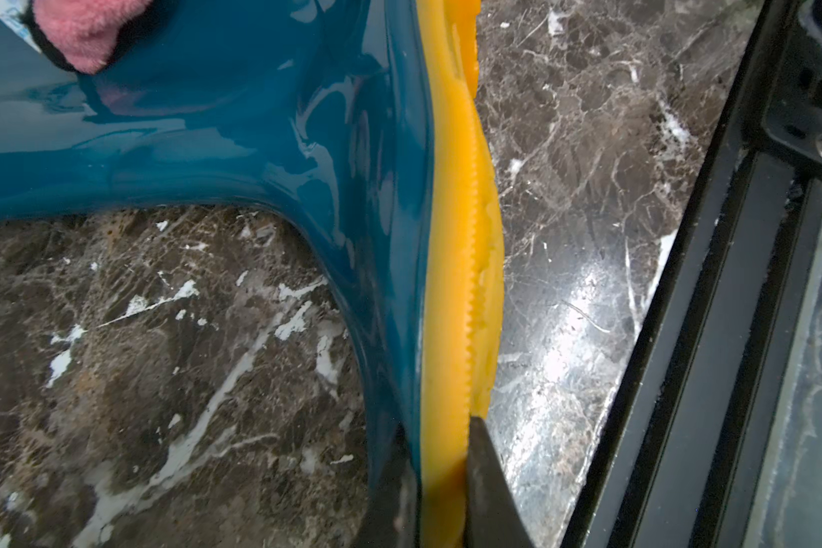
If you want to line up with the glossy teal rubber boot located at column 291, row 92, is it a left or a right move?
left
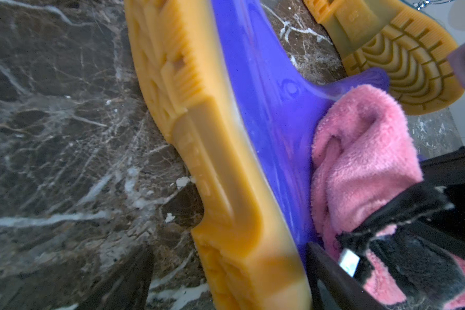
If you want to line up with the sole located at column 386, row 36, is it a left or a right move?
right
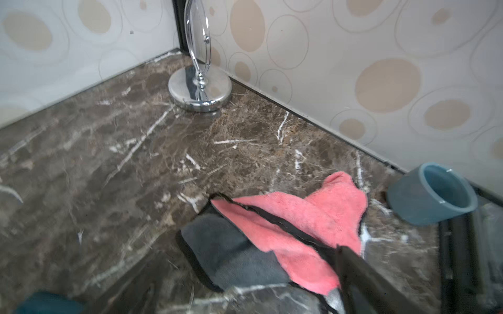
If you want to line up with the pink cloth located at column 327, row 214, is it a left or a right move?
right
